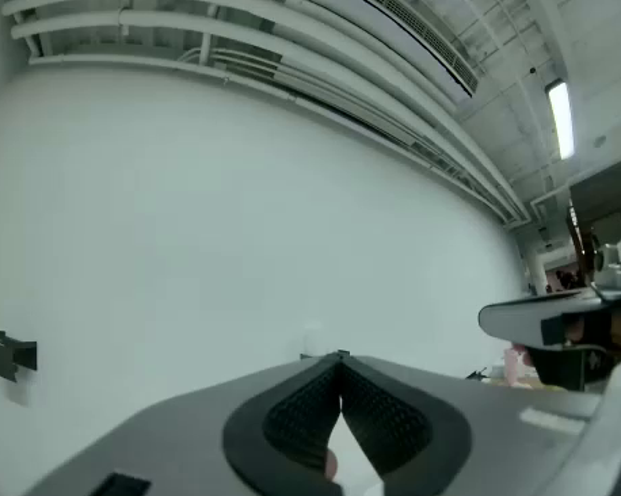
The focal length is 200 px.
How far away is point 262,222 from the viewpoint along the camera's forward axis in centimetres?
92.1

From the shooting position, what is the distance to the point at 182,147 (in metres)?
0.860

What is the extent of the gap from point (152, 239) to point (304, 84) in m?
1.297

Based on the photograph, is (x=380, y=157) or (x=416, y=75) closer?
(x=416, y=75)

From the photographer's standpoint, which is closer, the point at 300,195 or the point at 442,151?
the point at 300,195

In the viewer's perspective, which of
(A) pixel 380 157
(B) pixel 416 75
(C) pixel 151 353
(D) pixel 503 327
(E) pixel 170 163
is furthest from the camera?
(A) pixel 380 157

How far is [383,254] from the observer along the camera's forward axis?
119.8 centimetres

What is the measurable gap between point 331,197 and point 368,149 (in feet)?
2.230

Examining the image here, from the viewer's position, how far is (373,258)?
115.3 cm

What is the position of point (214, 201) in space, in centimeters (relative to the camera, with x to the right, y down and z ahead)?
(-41.8, -20.4, 85.5)

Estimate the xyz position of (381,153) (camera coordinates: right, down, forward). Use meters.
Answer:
(0.584, -0.800, 1.574)

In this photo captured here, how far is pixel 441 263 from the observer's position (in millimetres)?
1470

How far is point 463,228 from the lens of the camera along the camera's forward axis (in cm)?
188.8

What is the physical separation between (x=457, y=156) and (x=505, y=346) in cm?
230.8

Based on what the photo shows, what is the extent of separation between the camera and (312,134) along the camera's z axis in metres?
1.268

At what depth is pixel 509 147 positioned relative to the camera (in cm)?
175.5

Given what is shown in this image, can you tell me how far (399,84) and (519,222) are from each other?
3.866 m

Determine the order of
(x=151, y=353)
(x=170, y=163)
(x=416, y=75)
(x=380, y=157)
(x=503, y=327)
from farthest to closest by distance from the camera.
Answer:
(x=380, y=157) > (x=416, y=75) > (x=170, y=163) > (x=151, y=353) > (x=503, y=327)

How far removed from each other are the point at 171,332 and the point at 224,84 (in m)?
1.422

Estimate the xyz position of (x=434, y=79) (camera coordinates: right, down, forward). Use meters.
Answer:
(0.862, -1.244, 1.084)

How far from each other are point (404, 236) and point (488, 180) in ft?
5.893

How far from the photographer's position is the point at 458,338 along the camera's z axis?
1311mm

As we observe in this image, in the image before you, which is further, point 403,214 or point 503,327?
point 403,214
